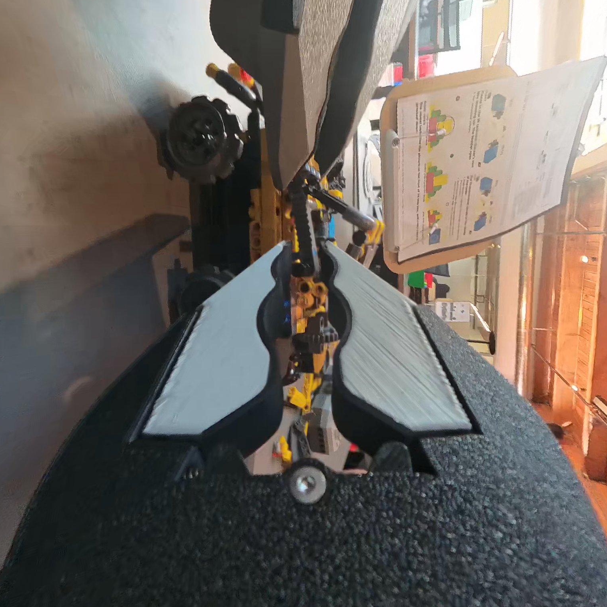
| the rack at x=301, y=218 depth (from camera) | 15.6 centimeters |
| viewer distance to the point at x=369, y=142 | 64.7 centimeters |
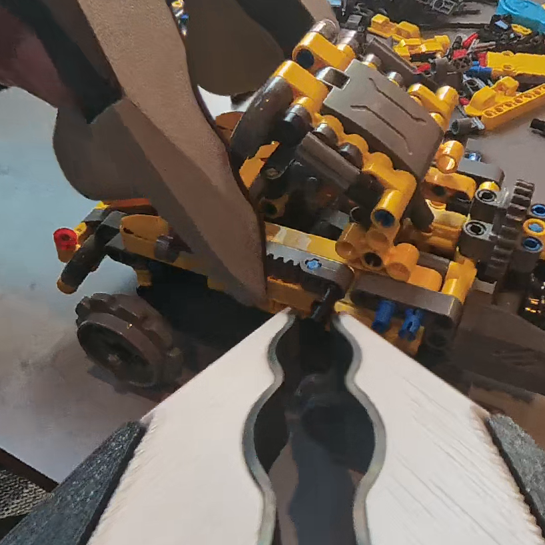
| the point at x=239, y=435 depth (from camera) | 8.9 centimeters |
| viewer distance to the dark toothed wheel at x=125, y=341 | 18.0 centimeters |
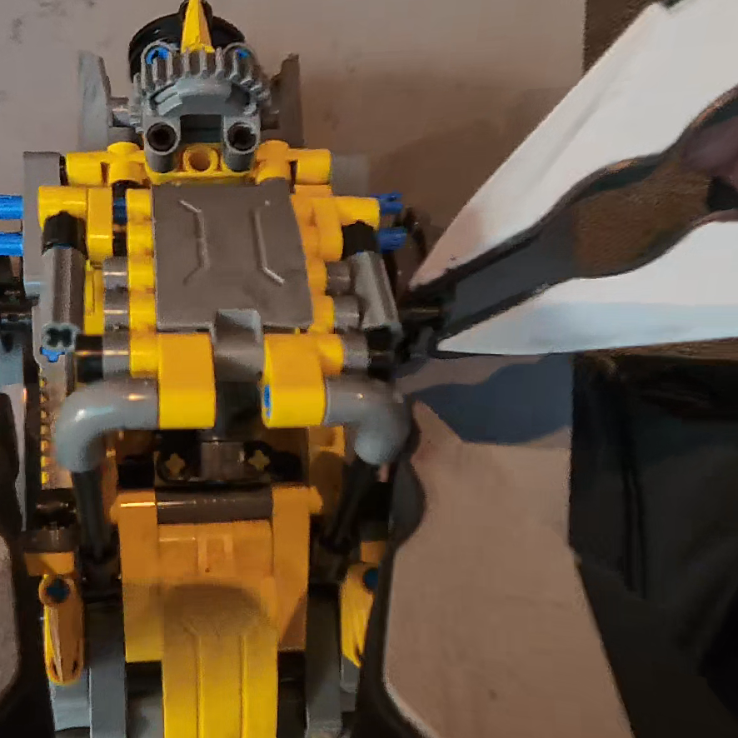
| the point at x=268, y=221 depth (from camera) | 11.3 centimeters |
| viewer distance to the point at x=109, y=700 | 11.4 centimeters |
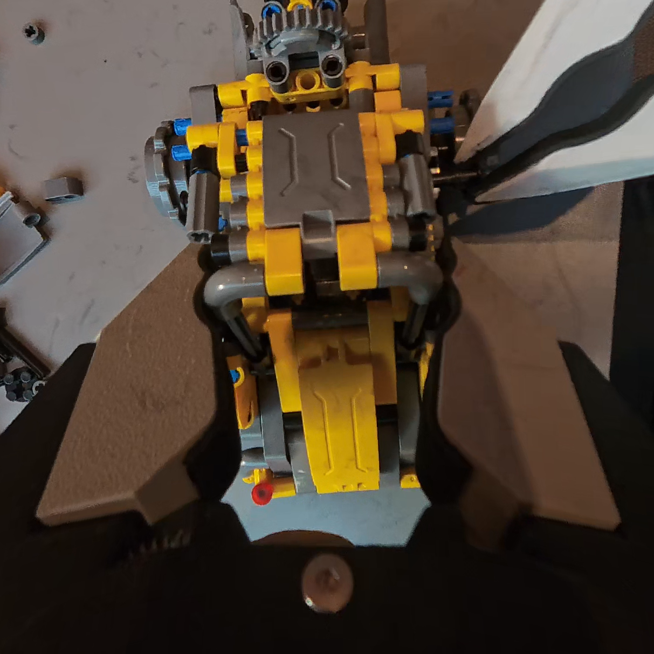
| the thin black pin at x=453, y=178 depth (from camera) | 12.8 centimeters |
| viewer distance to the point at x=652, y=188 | 30.8 centimeters |
